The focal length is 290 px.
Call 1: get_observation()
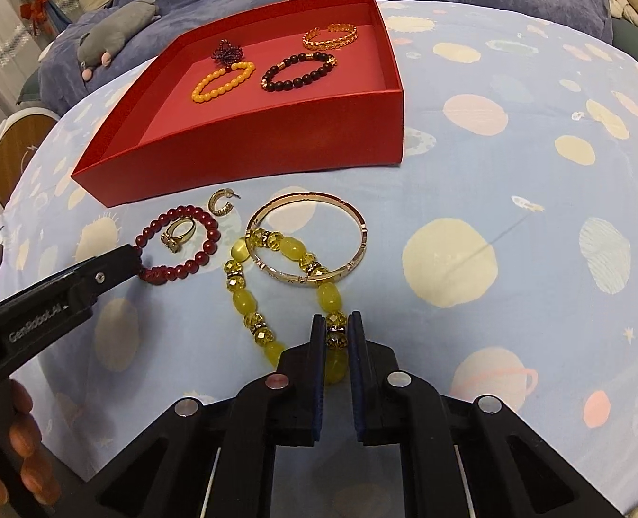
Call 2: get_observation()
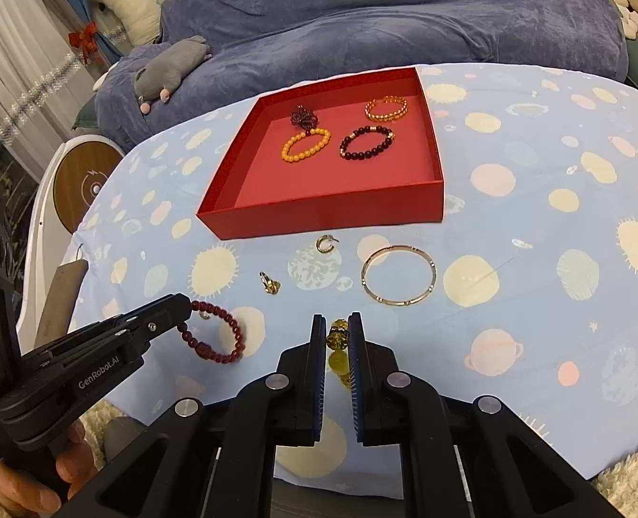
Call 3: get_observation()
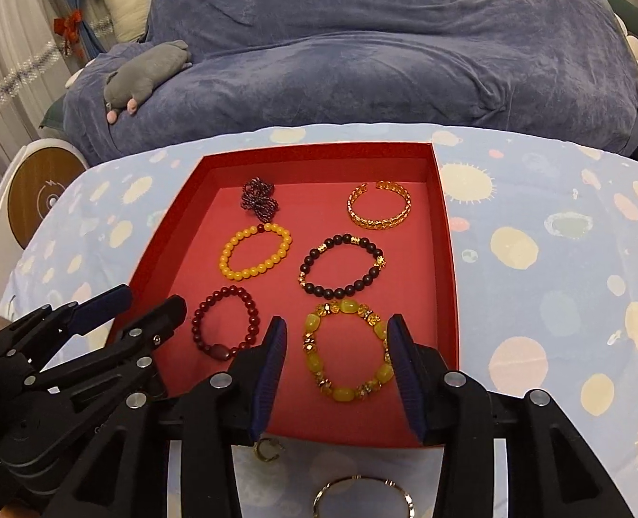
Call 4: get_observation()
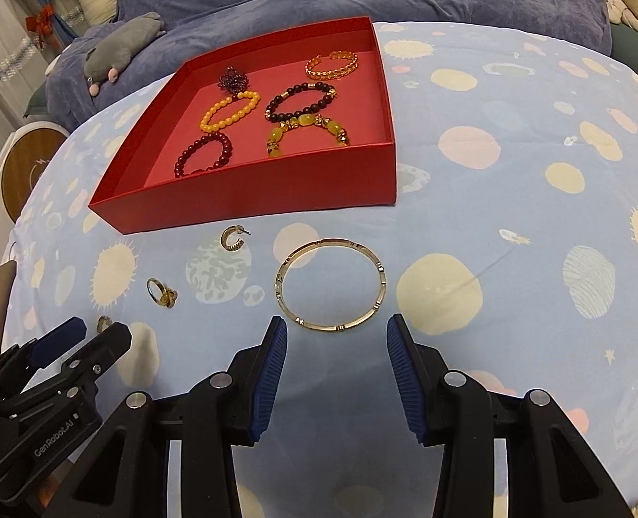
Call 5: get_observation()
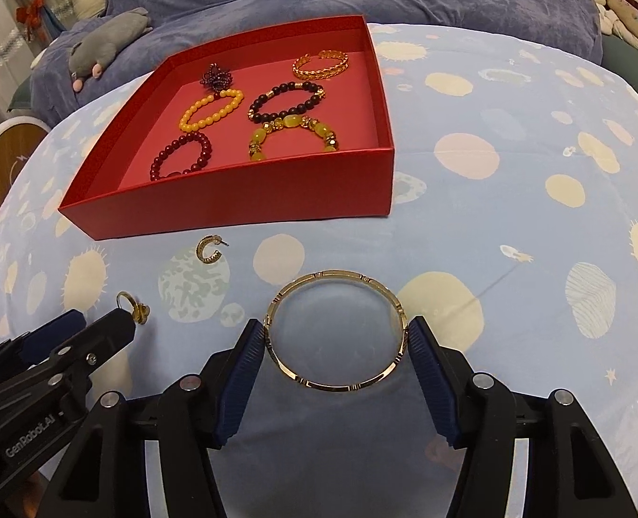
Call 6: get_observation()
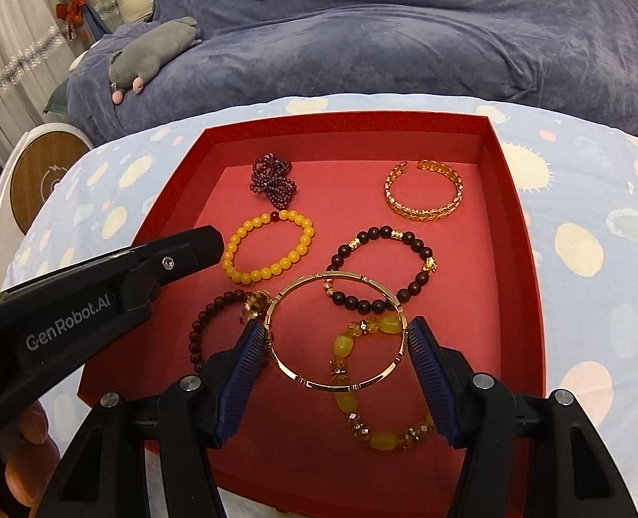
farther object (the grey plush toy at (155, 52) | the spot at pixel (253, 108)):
grey plush toy at (155, 52)
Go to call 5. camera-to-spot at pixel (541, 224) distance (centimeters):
14
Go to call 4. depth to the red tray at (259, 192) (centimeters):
17
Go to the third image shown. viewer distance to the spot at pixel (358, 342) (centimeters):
20
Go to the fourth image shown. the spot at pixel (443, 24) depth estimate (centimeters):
30
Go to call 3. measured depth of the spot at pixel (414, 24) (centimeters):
75
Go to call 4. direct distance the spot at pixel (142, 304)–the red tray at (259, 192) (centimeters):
12
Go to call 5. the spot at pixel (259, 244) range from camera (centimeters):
17
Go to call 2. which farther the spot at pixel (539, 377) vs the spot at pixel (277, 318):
spot at pixel (277, 318)
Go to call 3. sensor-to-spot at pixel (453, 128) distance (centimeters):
33
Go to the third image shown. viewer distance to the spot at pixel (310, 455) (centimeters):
16
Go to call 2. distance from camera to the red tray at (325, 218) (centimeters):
26
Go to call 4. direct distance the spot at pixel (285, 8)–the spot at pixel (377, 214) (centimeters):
84
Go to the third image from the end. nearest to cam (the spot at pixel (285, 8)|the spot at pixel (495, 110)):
spot at pixel (495, 110)
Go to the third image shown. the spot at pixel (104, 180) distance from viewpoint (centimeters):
45
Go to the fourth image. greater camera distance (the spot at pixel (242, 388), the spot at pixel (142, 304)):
spot at pixel (142, 304)
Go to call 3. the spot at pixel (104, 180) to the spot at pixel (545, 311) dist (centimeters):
68
